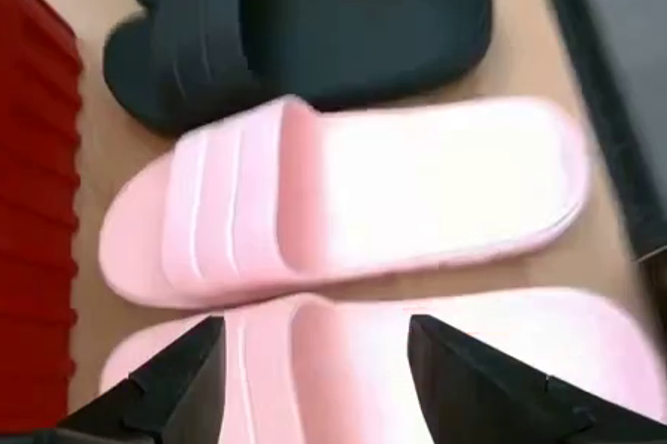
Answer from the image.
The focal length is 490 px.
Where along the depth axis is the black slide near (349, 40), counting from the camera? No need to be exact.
11 inches
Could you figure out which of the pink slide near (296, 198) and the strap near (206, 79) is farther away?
the strap
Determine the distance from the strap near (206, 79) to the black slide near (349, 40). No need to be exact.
3 inches
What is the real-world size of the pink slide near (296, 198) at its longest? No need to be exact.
10 inches
